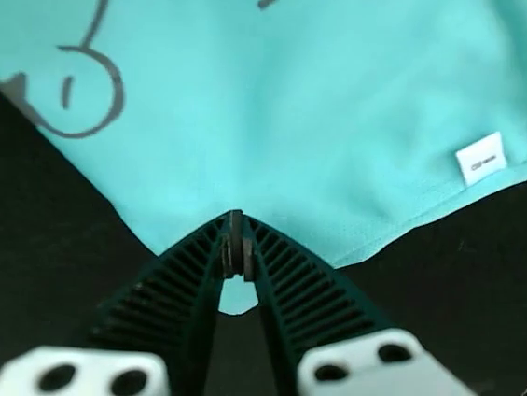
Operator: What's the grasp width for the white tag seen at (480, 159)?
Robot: 1.6 centimetres
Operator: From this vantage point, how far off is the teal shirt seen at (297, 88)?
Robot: 14.4 centimetres
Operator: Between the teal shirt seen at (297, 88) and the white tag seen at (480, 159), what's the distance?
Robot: 7.1 centimetres
